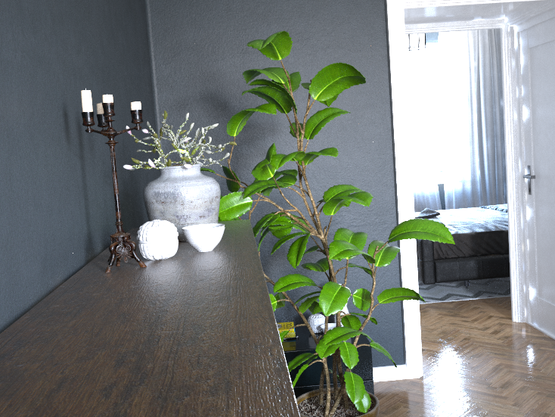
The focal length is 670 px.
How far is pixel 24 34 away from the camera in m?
1.42

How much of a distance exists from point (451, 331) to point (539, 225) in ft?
3.23

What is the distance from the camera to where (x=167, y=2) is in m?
3.77

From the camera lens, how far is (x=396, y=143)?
3.89 meters

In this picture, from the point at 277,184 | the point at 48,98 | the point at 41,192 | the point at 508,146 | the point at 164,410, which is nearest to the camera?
the point at 164,410

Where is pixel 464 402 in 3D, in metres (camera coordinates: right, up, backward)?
(1.00, -1.04, -3.61)

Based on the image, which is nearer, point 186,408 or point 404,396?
point 186,408

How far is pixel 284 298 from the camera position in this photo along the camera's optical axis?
128 inches

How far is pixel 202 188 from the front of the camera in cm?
204

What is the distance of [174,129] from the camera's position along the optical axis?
12.6 feet

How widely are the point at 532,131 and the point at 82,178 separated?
3.70 meters

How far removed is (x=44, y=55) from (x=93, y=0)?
74 centimetres

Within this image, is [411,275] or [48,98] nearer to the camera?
[48,98]

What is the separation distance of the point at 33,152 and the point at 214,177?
8.04 ft

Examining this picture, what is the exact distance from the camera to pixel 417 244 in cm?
588

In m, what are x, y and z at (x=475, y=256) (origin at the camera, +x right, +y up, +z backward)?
(1.75, -0.42, -5.92)

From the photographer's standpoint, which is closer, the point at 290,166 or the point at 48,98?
the point at 48,98

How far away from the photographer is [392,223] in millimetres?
3968

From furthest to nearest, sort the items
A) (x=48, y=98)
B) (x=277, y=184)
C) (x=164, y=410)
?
(x=277, y=184) → (x=48, y=98) → (x=164, y=410)

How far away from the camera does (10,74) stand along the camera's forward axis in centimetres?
131

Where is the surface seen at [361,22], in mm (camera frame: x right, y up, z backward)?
(480, 1068, -3849)

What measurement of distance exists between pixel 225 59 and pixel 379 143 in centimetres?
101

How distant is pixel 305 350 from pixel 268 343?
2581 mm
